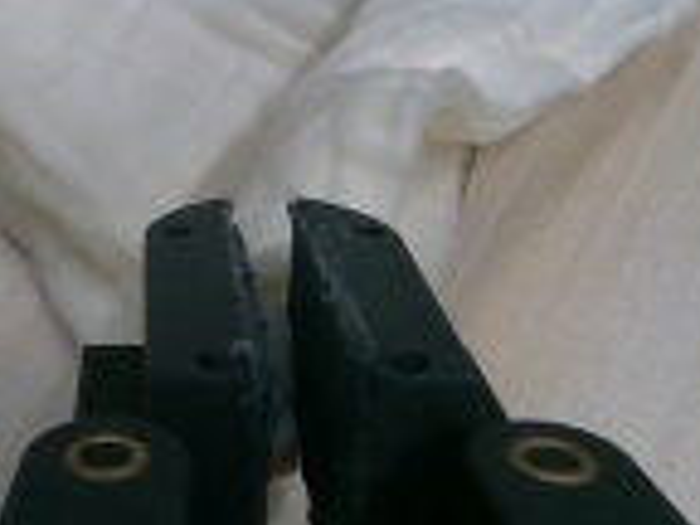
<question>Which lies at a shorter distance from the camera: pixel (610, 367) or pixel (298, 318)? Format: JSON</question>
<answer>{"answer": "pixel (298, 318)"}</answer>
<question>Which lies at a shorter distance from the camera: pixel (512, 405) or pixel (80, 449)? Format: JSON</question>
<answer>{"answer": "pixel (80, 449)"}</answer>
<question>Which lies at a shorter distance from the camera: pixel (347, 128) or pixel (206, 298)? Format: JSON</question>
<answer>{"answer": "pixel (206, 298)"}</answer>
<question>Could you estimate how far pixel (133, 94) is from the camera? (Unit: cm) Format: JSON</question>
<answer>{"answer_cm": 16.3}</answer>
